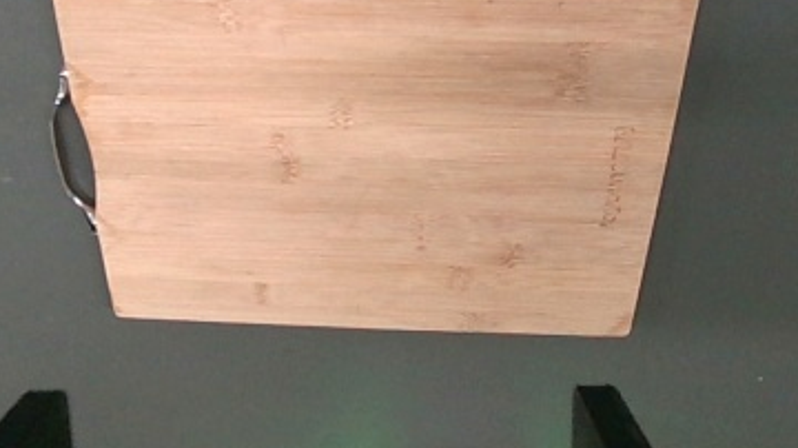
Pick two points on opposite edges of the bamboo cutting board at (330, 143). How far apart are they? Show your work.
Actual size ≈ 32.4 cm
Opposite edges: (87, 136), (665, 154)
Size in the image = √((665 − 87)² + (154 − 136)²) = 578 px
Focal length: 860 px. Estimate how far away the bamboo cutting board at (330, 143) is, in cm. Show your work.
Distance from the camera = focal length × actual size / size in the image = 860 × 32.4 / 578 = 48.2 cm
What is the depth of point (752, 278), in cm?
53.0
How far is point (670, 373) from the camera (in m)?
0.571
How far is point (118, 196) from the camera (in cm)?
50.6
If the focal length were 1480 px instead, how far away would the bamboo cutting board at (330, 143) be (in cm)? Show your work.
Distance from the camera = focal length × actual size / size in the image = 1480 × 32.4 / 578 = 83.0 cm
